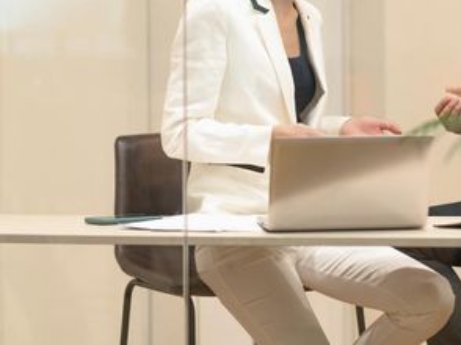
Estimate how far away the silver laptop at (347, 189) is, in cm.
499.8
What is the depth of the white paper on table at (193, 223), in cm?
521.2
